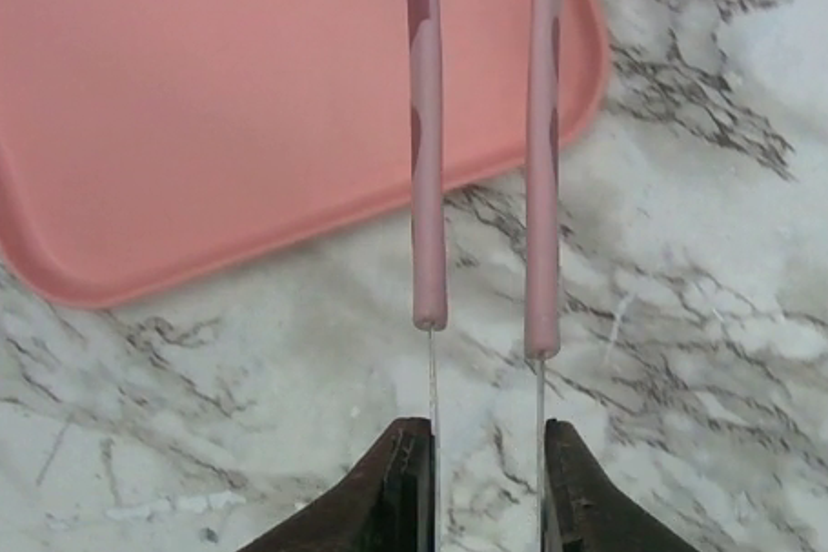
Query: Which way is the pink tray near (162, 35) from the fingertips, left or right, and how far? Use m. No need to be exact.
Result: Left 0.12 meters
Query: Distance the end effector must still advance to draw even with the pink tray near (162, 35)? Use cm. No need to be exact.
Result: 17 centimeters
